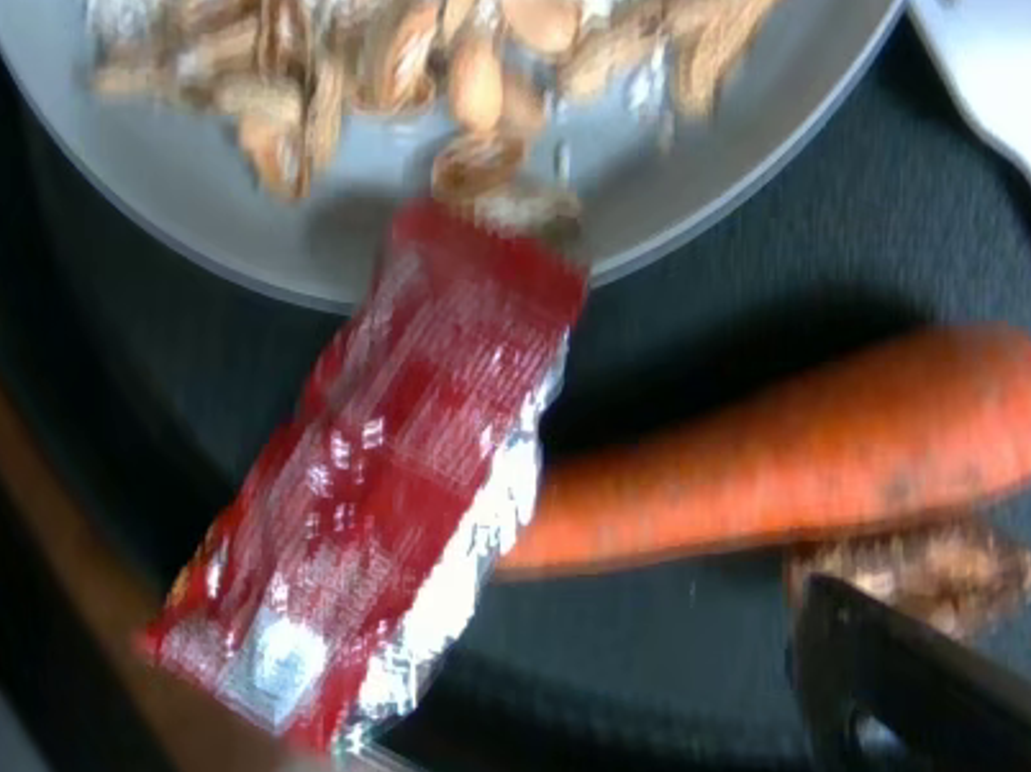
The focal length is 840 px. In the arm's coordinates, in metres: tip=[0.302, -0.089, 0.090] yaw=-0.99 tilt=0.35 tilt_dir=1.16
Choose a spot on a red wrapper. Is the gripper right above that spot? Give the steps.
Red wrapper: at (424, 450)
Spot straight below the gripper: (447, 481)
Error right in the picture ≈ -0.005 m
Error up in the picture ≈ 0.006 m
Picture right, in the arm's axes = (cos(yaw), sin(yaw)) = (cos(-0.99), sin(-0.99)) = (0.549, -0.836)
Picture up, in the arm's axes = (-sin(yaw), cos(yaw)) = (0.836, 0.549)
Move = error right × picture right + error up × picture up = -0.005 × (0.549, -0.836) + 0.006 × (0.836, 0.549) = (0.002, 0.007) m
New position = tip + move = (0.302, -0.089) + (0.002, 0.007) = (0.304, -0.082) m
Distance to move = √(0.002² + 0.007²) = 0.007 m
Lined up (within 0.02 m)? 0.007 < 0.02, so yes
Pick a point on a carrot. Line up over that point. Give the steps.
Carrot: at (914, 432)
Spot straight below the gripper: (447, 481)
Error right in the picture ≈ 0.081 m
Error up in the picture ≈ 0.008 m
Picture right, in the arm's axes = (cos(yaw), sin(yaw)) = (cos(-0.99), sin(-0.99)) = (0.549, -0.836)
Picture up, in the arm's axes = (-sin(yaw), cos(yaw)) = (0.836, 0.549)
Move = error right × picture right + error up × picture up = 0.081 × (0.549, -0.836) + 0.008 × (0.836, 0.549) = (0.051, -0.063) m
New position = tip + move = (0.302, -0.089) + (0.051, -0.063) = (0.353, -0.152) m
Distance to move = √(0.051² + (-0.063)²) = 0.081 m
Already lined up (within 0.02 m)? 0.081 ≥ 0.02, so no
